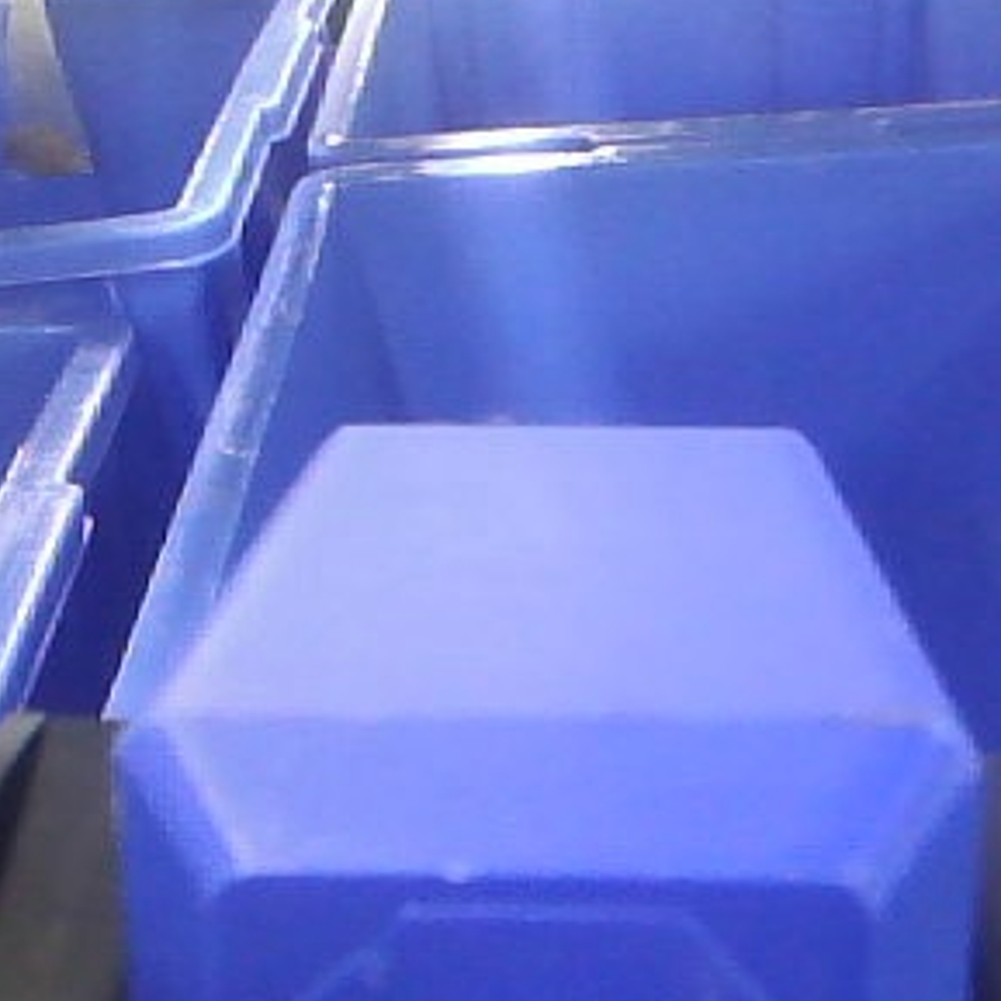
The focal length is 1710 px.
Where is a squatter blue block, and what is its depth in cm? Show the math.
Pixel: (555, 781)
Opposite edges: (131, 907), (970, 915)
Size in the image = sqrt((970 - 131)**2 + (915 - 907)**2) = 839 px
True size ~ 3.9 cm
Distance from the camera = focal length * true size / size in the image = 1710 * 3.9 / 839 = 7.9 cm
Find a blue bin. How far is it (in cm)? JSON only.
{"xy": [587, 12], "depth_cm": 108.1}
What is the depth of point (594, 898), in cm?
7.2
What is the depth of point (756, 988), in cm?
7.4
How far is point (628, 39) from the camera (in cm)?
108.6
